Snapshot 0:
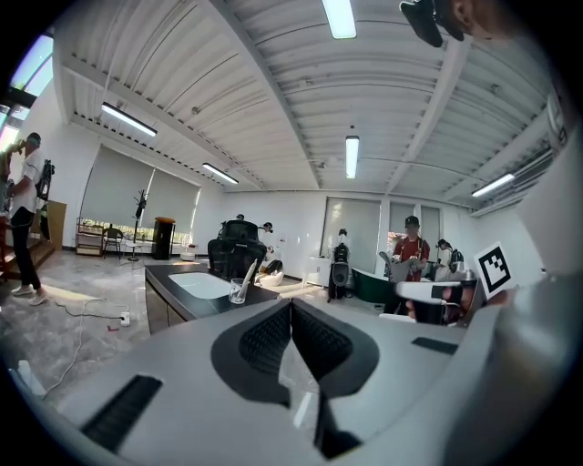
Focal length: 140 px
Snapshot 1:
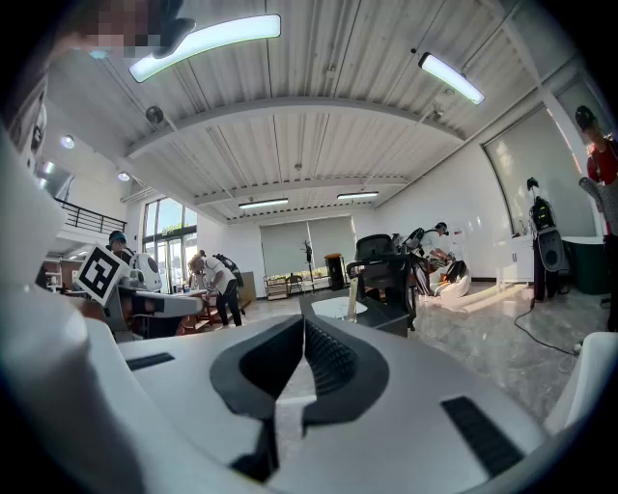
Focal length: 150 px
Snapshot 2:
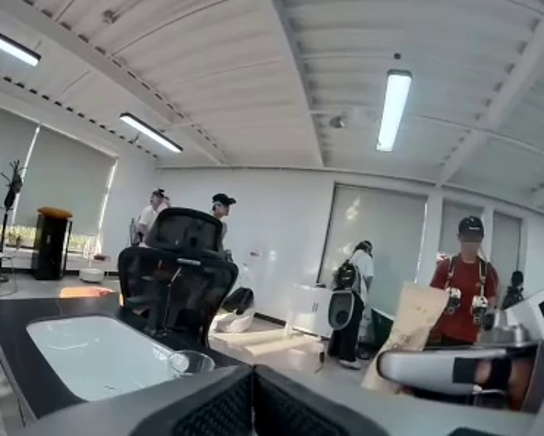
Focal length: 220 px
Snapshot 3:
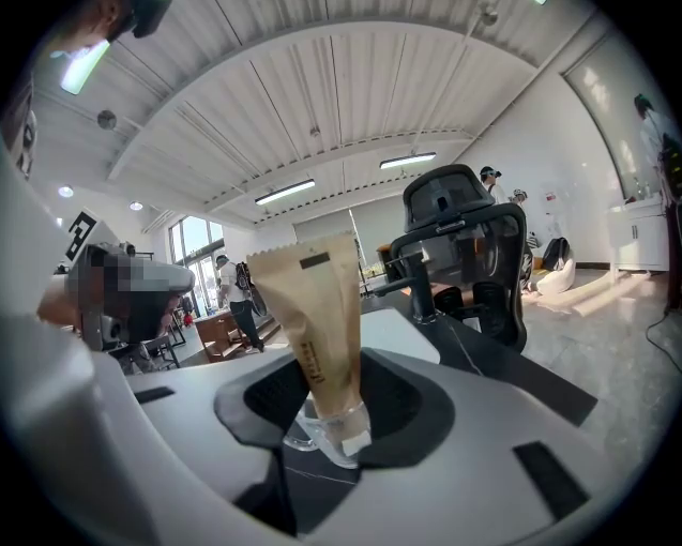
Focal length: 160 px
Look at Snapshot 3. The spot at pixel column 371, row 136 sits 2.19m from the camera.
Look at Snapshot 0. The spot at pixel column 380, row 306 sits 2.38m from the camera.
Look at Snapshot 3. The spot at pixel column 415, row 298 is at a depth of 0.41m.
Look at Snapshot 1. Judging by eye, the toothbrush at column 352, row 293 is 0.59m from the camera.
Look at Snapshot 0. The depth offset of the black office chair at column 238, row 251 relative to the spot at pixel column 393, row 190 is -2.08m.
